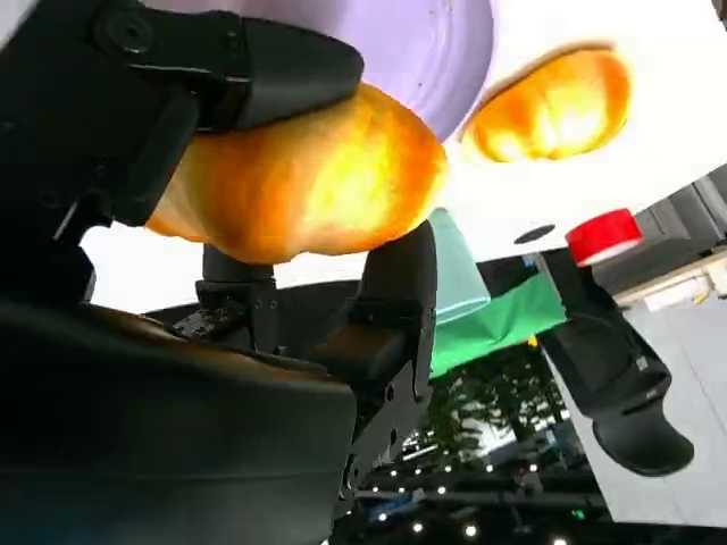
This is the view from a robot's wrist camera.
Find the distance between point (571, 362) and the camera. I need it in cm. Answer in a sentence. The picture puts point (571, 362) at a depth of 132.8 cm.
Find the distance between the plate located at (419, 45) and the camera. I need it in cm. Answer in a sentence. The picture puts the plate located at (419, 45) at a depth of 20.7 cm.
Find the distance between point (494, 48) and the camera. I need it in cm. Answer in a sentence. The picture puts point (494, 48) at a depth of 19.3 cm.
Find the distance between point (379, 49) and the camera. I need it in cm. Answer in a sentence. The picture puts point (379, 49) at a depth of 20.3 cm.
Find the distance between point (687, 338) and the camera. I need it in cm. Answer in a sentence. The picture puts point (687, 338) at a depth of 192.7 cm.
